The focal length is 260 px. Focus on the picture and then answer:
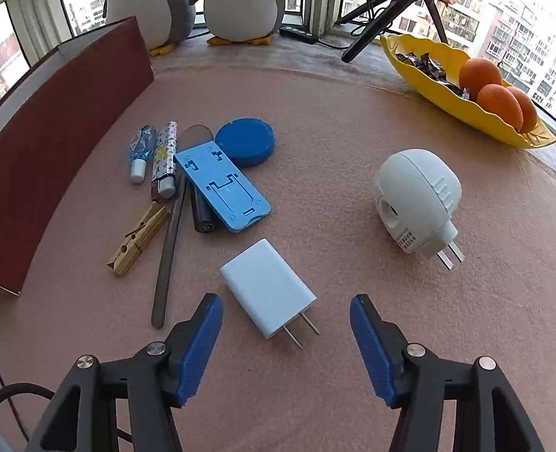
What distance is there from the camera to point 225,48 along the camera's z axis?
323mm

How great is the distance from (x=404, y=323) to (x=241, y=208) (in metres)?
0.134

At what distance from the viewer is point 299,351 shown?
0.456ft

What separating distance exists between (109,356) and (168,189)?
0.422ft

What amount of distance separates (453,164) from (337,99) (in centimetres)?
14.1

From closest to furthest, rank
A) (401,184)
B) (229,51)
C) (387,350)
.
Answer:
(387,350) → (401,184) → (229,51)

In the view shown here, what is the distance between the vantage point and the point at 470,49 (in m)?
0.309

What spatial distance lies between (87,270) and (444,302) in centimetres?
26.9

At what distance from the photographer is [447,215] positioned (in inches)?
5.03

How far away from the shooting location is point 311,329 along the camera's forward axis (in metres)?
0.145

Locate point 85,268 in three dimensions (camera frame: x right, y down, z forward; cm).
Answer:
(-15.2, 3.2, 16.0)

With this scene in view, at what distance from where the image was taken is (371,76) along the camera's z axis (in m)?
0.285

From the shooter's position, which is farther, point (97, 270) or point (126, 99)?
point (126, 99)

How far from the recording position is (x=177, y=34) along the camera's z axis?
1.038 feet

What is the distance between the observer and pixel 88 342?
0.440ft

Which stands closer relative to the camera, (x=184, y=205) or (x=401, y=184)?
(x=401, y=184)

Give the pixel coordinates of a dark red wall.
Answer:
(34,159)

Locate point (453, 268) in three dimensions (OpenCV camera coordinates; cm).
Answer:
(13.3, 3.2, 16.2)
